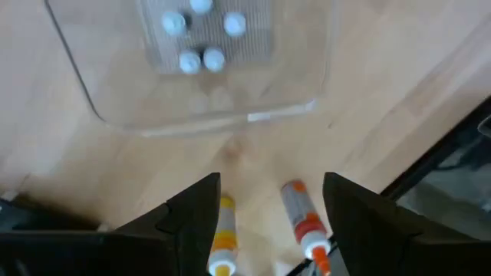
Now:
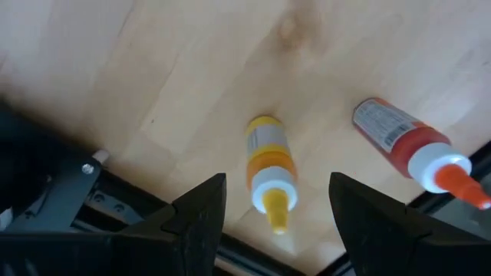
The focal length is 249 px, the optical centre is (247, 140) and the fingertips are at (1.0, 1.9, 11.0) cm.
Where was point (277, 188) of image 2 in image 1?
[223, 265]
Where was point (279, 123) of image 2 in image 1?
[231, 203]
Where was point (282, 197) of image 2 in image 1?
[226, 270]
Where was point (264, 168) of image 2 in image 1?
[217, 249]
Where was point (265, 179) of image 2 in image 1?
[217, 258]
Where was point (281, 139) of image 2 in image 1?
[230, 223]
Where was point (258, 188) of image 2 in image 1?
[213, 264]
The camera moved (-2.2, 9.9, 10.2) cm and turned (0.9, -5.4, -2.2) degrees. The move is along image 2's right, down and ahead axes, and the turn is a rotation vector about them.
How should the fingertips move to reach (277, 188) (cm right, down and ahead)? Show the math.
In image 1: (223, 265)
Lens distortion: small
With the camera's turn undone = (223, 265) rotated by (-0.9, 5.4, 2.2) degrees = (242, 269)
Parallax in y = 269 - 188 = 81 px
Pixels from centre = 269 - 140 = 129 px
Depth = (focal length · move down - pixels from centre · move ahead) / parallax = (249 · 9.9 - 129 · 10.2) / 81 = (2465.1 - 1315.8) / 81 = 1149.3 / 81 = 14.2 cm
Right of the camera = (x - centre x) · depth / focal length = (277 - 247) · 14.2 / 249 = 1.7 cm
Down from the camera = (y - centre y) · depth / focal length = (188 - 140) · 14.2 / 249 = 2.7 cm
Offset = (right, down, depth) - fingertips = (1.7, 2.7, 14.2) - (1.0, 1.9, 11.0) = (0.7, 0.8, 3.2) cm
Between the fingers? no
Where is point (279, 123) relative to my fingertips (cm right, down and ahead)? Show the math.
In image 1: (231, 203)
Lens distortion: small
With the camera's turn undone = (231, 203) rotated by (-0.9, 5.4, 2.2) degrees = (252, 207)
Parallax in y = 207 - 123 = 84 px
Pixels from centre = 207 - 140 = 67 px
Depth = (focal length · move down - pixels from centre · move ahead) / parallax = (249 · 9.9 - 67 · 10.2) / 84 = (2465.1 - 683.4) / 84 = 1781.7 / 84 = 21.2 cm
Right of the camera = (x - centre x) · depth / focal length = (279 - 247) · 21.2 / 249 = 2.7 cm
Down from the camera = (y - centre y) · depth / focal length = (123 - 140) · 21.2 / 249 = -1.4 cm
Offset = (right, down, depth) - fingertips = (2.7, -1.4, 21.2) - (1.0, 1.9, 11.0) = (1.7, -3.3, 10.2) cm
Between the fingers? no
